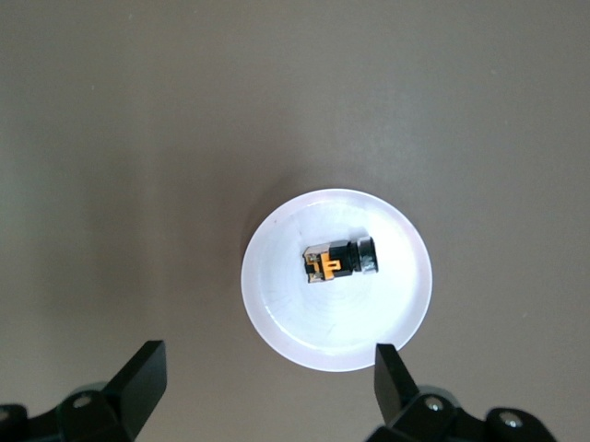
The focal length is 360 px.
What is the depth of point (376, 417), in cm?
38.4
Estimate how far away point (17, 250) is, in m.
0.39
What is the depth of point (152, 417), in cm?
40.3
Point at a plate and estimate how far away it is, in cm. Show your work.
Location: (326, 326)
Opposite edges: (241, 280), (431, 280)
Span in the image = 431 - 241 = 190 px
True span ≈ 18.6 cm
Depth = focal length * true span / span in the image = 360 * 18.6 / 190 = 35.2 cm
